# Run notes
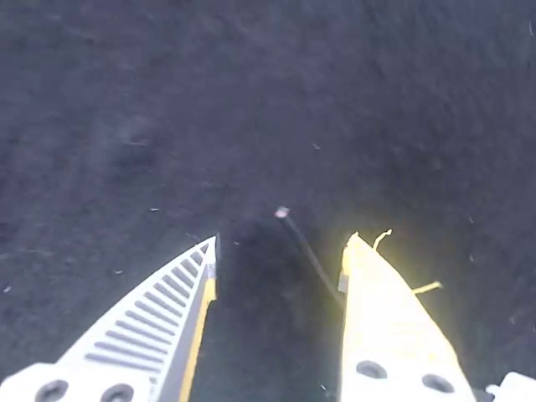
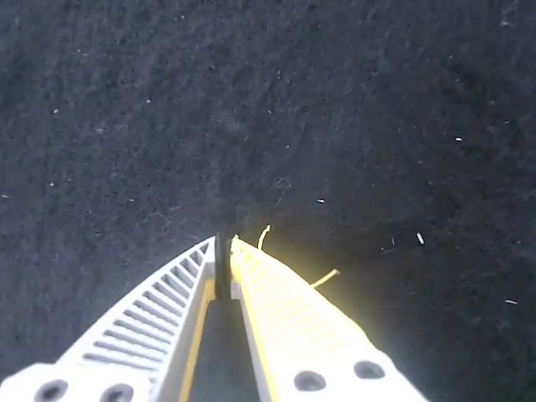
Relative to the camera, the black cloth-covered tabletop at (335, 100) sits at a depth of 13.8 cm.
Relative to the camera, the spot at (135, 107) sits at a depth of 14.0 cm.
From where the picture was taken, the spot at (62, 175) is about 13.9 cm away.
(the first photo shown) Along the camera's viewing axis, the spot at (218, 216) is 14.5 cm out.
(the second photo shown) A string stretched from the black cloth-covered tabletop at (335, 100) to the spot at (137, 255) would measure 9.0 cm.
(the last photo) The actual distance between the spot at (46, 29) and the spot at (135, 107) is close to 4.6 cm.
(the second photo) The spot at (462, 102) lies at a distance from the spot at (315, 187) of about 6.0 cm.
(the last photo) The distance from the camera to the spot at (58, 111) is 14.1 cm.
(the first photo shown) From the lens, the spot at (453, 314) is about 16.0 cm away.
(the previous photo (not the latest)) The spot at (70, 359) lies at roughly 7.5 cm from the camera.
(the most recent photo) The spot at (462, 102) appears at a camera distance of 13.6 cm.
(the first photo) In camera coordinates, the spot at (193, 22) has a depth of 14.3 cm.
